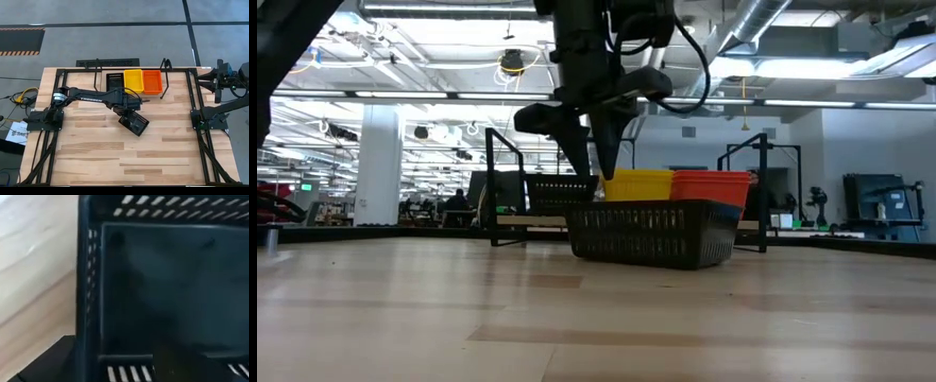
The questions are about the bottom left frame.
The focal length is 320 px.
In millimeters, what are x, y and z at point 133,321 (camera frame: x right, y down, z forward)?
(5, 20, 195)

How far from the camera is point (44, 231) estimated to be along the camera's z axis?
176 millimetres

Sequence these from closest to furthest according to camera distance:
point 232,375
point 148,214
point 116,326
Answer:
point 232,375 → point 148,214 → point 116,326

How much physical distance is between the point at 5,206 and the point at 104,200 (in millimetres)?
66

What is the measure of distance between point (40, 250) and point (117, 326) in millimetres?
64

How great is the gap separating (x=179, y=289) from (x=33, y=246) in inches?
3.57

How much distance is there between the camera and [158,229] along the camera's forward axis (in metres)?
0.187

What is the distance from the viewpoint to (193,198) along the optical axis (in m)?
0.137

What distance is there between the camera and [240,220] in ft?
0.607

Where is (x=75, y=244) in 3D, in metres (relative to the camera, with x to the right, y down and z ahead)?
(-0.029, -0.025, 0.180)

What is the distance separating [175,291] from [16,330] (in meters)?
0.099

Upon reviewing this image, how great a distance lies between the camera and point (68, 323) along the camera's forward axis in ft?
0.618

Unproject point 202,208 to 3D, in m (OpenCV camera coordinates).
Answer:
(0.036, -0.038, 0.155)

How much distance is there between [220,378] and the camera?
0.075 meters

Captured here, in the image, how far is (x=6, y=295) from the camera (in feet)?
0.584

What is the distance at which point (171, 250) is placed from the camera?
0.191 meters

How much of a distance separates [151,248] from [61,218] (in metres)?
0.055

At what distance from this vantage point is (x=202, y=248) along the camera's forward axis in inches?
7.68

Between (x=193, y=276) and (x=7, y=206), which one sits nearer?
(x=7, y=206)

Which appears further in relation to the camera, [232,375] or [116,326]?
[116,326]

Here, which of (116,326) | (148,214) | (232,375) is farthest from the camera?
(116,326)

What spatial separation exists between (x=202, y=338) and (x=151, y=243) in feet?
0.227

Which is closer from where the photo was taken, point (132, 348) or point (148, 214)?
point (148, 214)
